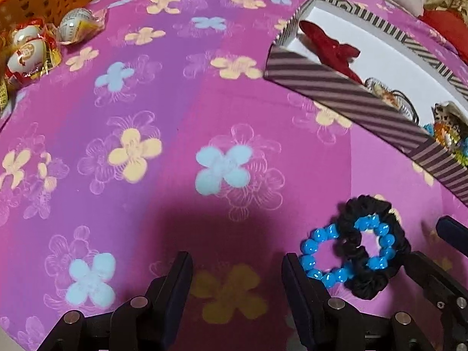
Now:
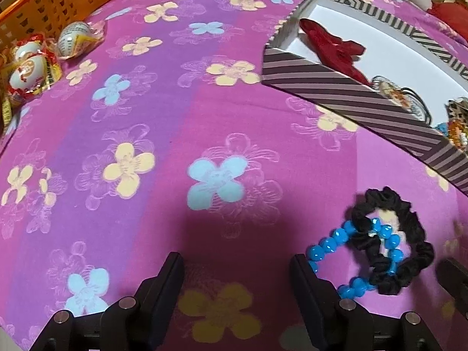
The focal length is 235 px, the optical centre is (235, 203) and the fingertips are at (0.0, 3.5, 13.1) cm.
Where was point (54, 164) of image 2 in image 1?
[54, 148]
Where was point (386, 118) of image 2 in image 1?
[378, 117]
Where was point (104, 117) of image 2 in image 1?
[108, 103]
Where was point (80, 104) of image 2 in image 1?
[81, 89]
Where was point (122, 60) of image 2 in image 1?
[125, 49]
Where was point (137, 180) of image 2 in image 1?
[144, 165]
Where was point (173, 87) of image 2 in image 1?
[178, 78]
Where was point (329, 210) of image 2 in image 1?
[326, 198]
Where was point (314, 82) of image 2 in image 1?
[314, 80]
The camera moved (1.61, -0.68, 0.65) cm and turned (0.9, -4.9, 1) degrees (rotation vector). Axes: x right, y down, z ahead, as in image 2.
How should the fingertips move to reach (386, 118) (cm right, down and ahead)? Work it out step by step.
Same point in image 1: (378, 117)
Lens distortion: significant, but it mostly cancels in the depth
With the camera's turn undone = (378, 117) rotated by (-0.9, 4.9, -1) degrees = (405, 114)
Shift in x = 405 - 386 = 19 px
Pixels from centre = 405 - 235 = 170 px
Depth = (focal length × move right - pixels from centre × move ahead) / shift = (235 × 1.61 - 170 × 0.65) / 19 = (378.35 - 110.5) / 19 = 267.85 / 19 = 14.1 cm
Right of the camera ≈ 11.3 cm
Down from the camera ≈ -6.3 cm
Offset = (right, down, depth) - fingertips = (11.3, -6.3, 14.1) - (0.0, 3.5, 13.1) = (11.3, -9.8, 1.0) cm
Between the fingers? no
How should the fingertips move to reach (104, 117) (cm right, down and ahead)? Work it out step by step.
Same point in image 1: (108, 103)
Lens distortion: significant, but it mostly cancels in the depth
With the camera's turn undone = (108, 103) rotated by (-0.9, 4.9, -1) degrees = (132, 113)
Shift in x = 132 - 104 = 28 px
Pixels from centre = 132 - 235 = -103 px
Depth = (focal length × move right - pixels from centre × move ahead) / shift = (235 × 1.61 - (-103) × 0.65) / 28 = (378.35 - (-66.95)) / 28 = 445.3 / 28 = 15.9 cm
Right of the camera ≈ -10.6 cm
Down from the camera ≈ -6.9 cm
Offset = (right, down, depth) - fingertips = (-10.6, -6.9, 15.9) - (0.0, 3.5, 13.1) = (-10.6, -10.4, 2.8) cm
Between the fingers? no
